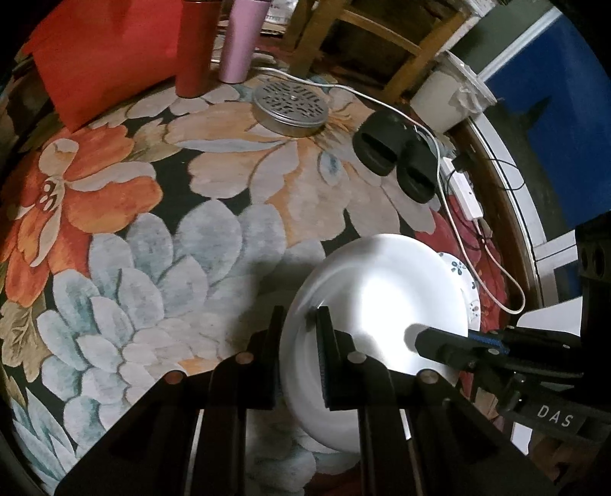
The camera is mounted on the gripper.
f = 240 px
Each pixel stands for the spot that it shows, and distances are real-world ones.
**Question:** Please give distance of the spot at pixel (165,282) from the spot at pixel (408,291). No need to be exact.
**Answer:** roughly 24 cm

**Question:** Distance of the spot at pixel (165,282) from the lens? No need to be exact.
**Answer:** Looks like 23 cm.

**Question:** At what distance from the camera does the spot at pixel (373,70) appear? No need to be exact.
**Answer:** I'd say 61 cm.

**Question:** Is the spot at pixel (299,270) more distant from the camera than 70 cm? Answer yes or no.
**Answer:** no

